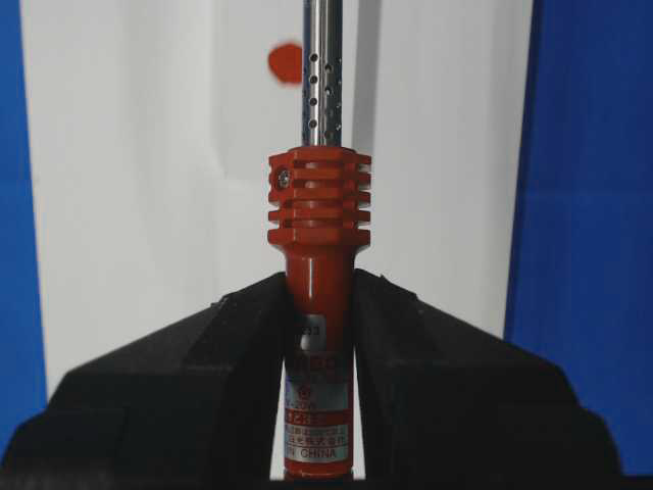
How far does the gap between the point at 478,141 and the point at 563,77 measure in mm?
51

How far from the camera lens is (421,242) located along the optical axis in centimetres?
32.1

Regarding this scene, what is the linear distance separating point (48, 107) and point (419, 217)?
6.80 inches

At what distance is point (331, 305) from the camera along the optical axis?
0.149 meters

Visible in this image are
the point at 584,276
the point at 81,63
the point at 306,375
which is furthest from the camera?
the point at 584,276

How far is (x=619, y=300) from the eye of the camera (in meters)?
0.347

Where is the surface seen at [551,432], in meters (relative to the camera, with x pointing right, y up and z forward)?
(0.026, -0.020, 0.074)

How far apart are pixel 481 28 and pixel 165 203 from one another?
6.45 inches

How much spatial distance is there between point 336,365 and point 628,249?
0.247m

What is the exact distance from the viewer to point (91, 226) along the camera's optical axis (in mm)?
294

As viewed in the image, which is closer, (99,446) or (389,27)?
(99,446)

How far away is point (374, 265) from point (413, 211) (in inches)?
1.25

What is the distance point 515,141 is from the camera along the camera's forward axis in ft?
1.041

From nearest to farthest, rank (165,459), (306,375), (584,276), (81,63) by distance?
(165,459), (306,375), (81,63), (584,276)

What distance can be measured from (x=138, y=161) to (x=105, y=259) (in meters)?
0.047

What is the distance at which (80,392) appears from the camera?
3.05 inches

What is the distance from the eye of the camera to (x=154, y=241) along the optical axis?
30.0cm

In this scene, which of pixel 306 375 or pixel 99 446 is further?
pixel 306 375

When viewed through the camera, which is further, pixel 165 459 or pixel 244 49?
pixel 244 49

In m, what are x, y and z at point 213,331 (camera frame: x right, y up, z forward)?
(-0.017, -0.012, 0.101)

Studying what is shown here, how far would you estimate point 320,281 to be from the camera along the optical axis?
149 millimetres

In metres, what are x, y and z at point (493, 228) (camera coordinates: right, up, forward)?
(0.084, 0.013, 0.325)

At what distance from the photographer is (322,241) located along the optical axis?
14.5 cm
